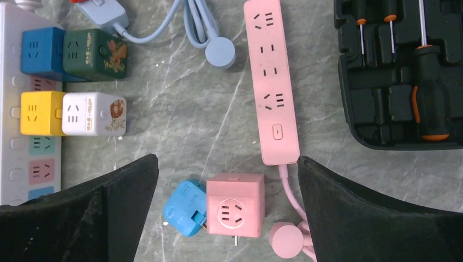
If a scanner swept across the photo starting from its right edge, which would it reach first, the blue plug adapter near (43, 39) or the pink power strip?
the pink power strip
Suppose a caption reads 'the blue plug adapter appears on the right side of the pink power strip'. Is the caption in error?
yes
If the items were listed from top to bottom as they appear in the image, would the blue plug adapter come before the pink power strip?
yes
